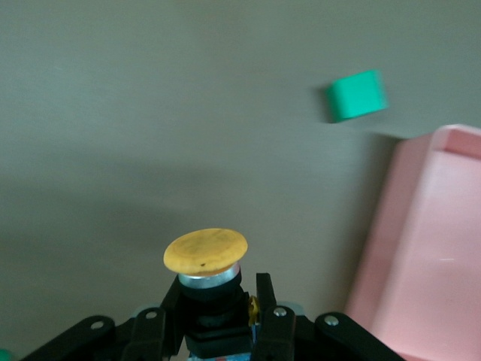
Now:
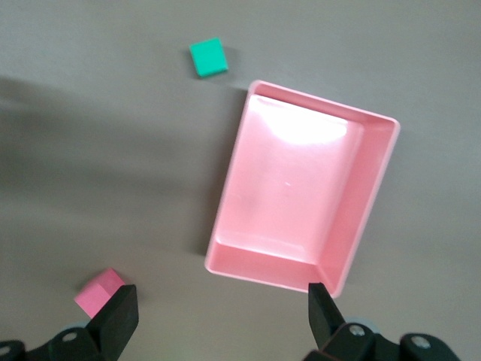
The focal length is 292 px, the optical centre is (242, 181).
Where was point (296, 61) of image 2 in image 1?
[463, 97]
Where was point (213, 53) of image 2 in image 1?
[367, 89]
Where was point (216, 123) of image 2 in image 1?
[352, 179]
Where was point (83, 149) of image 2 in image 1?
[178, 211]
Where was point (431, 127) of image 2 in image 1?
out of view
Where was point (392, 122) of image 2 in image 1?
out of view
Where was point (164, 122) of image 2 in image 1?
[284, 178]
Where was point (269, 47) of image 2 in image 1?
[426, 80]
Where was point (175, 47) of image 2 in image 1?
[304, 83]
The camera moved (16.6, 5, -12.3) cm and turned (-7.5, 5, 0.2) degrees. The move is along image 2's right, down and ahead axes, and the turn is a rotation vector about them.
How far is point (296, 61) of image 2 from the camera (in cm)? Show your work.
Same point in image 1: (463, 97)
Lens distortion: small
Without the rotation = (463, 97) rotated by (7.5, -5, -0.2) degrees = (434, 60)
Disparity in x = 434 − 296 = 138 px
Pixels from centre = 434 − 242 = 192 px
Depth = (focal length × move right − pixels from centre × move ahead) / disparity = (292 × 16.6 − 192 × (-12.3)) / 138 = (4847.2 − (-2361.6)) / 138 = 7208.8 / 138 = 52.2 cm
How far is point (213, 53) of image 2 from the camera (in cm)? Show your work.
Same point in image 1: (367, 89)
Lens distortion: small
Without the rotation = (367, 89) rotated by (7.5, -5, -0.2) degrees = (343, 48)
Disparity in x = 343 − 213 = 130 px
Pixels from centre = 343 − 242 = 101 px
Depth = (focal length × move right − pixels from centre × move ahead) / disparity = (292 × 16.6 − 101 × (-12.3)) / 130 = (4847.2 − (-1242.3)) / 130 = 6089.5 / 130 = 46.8 cm
